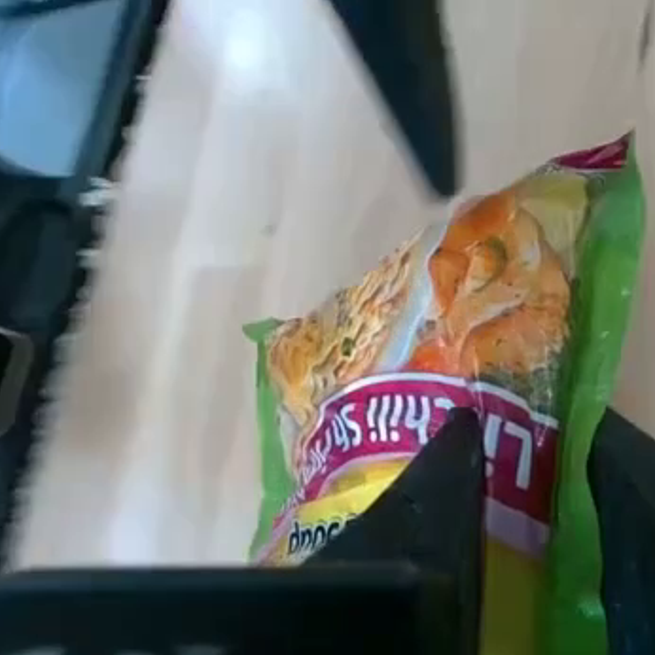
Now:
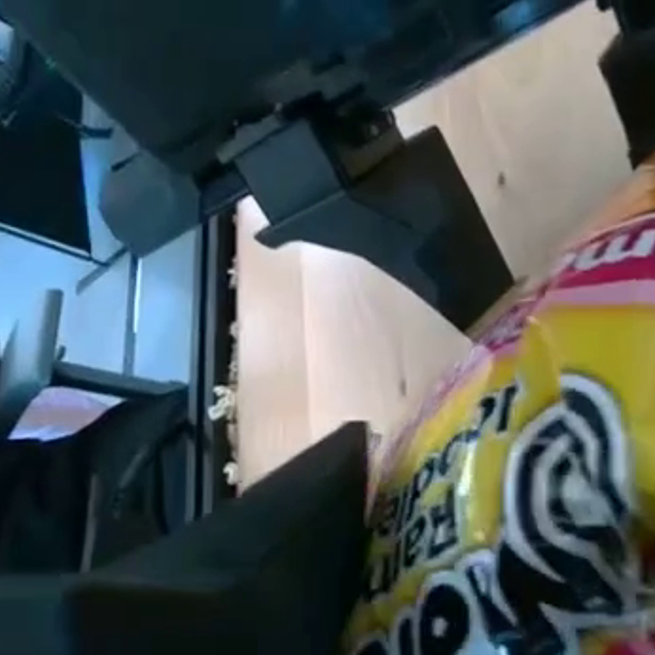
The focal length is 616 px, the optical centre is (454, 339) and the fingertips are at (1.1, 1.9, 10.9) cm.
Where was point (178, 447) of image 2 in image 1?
[42, 221]
